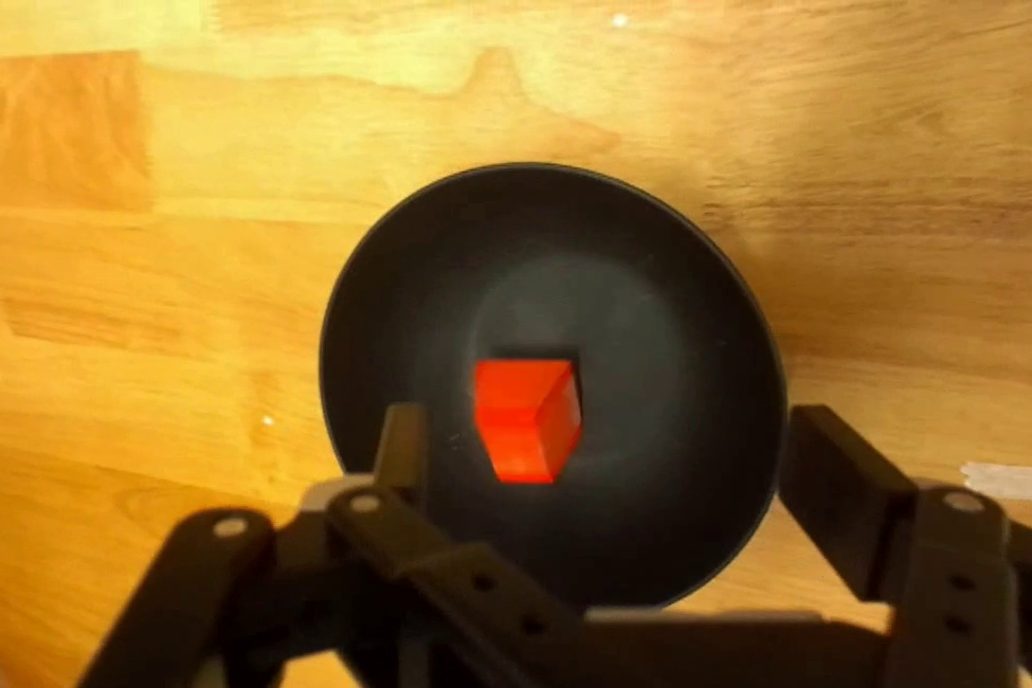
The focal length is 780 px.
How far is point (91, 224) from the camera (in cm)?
42.4
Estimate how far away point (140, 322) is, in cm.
43.2
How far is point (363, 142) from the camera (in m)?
0.346
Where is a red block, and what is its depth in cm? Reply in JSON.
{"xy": [526, 403], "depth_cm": 27.8}
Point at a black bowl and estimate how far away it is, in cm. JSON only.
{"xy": [531, 263], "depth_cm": 32.3}
